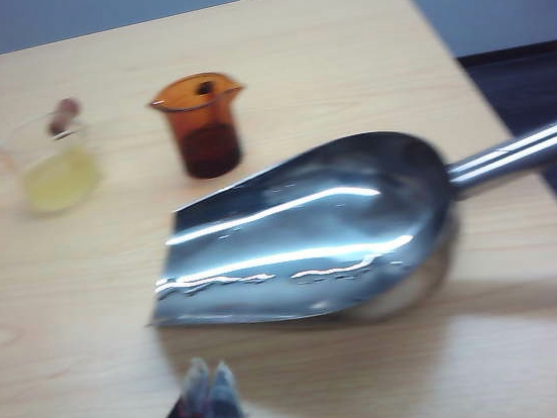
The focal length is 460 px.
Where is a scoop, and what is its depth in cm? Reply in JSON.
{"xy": [343, 227], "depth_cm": 26.6}
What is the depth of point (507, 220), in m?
0.26
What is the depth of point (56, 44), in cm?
73.6
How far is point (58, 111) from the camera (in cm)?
40.6
